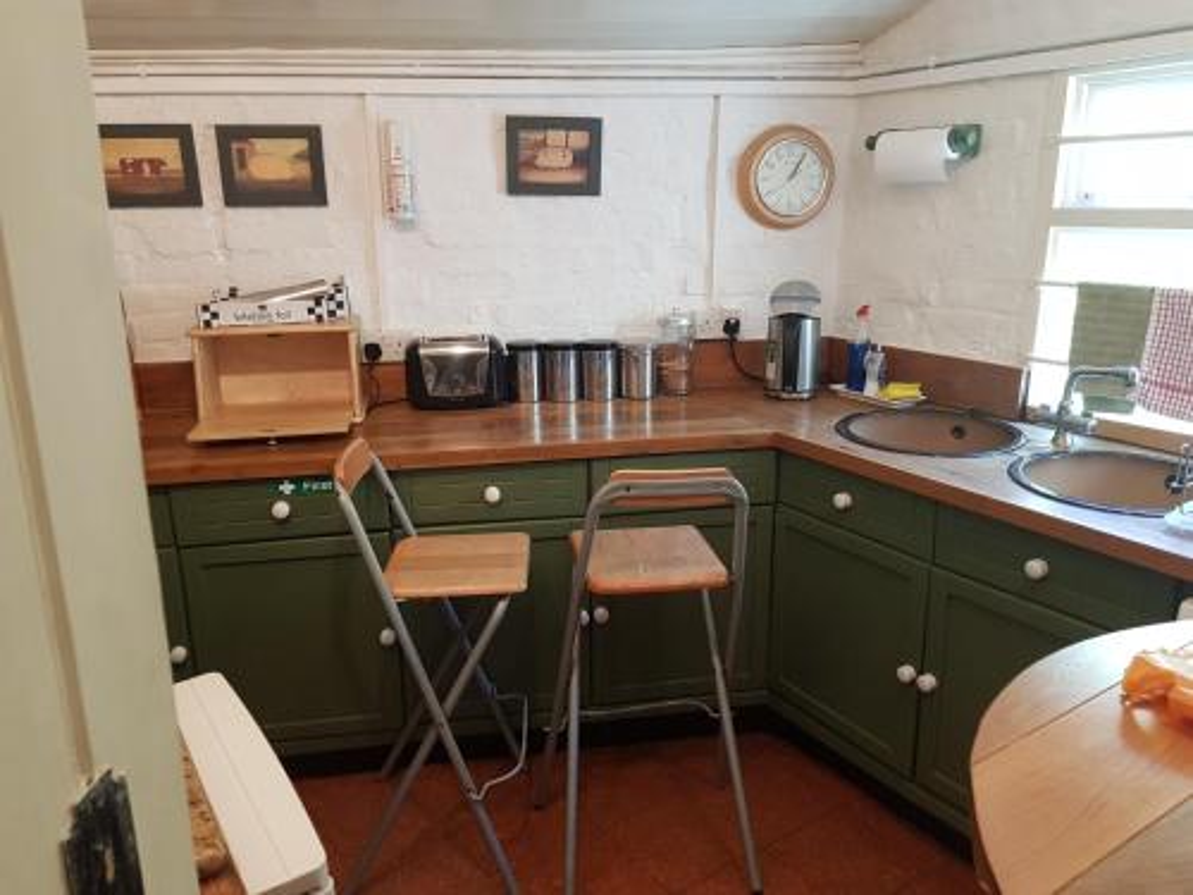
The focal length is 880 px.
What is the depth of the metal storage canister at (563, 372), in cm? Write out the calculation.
Endpoints: (560, 342), (561, 402)
Real size ≈ 18.1 cm
Size in the image = √((561 − 560)² + (402 − 342)²) = 60 px
Distance = focal length × real size / size in the image = 880 × 18.1 / 60 = 265.5 cm
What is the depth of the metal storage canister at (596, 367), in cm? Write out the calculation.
Endpoints: (598, 340), (598, 402)
Real size ≈ 18.3 cm
Size in the image = 402 − 340 = 62 px
Distance = focal length × real size / size in the image = 880 × 18.3 / 62 = 259.7 cm
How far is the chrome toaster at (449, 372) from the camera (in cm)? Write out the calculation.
Endpoints: (404, 371), (505, 371)
Real size ≈ 28.7 cm
Size in the image = 505 − 404 = 101 px
Distance = focal length × real size / size in the image = 880 × 28.7 / 101 = 250.1 cm
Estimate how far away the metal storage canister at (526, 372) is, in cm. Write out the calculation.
Endpoints: (523, 341), (526, 403)
Real size ≈ 18.4 cm
Size in the image = √((526 − 523)² + (403 − 341)²) = 62 px
Distance = focal length × real size / size in the image = 880 × 18.4 / 62 = 261.2 cm
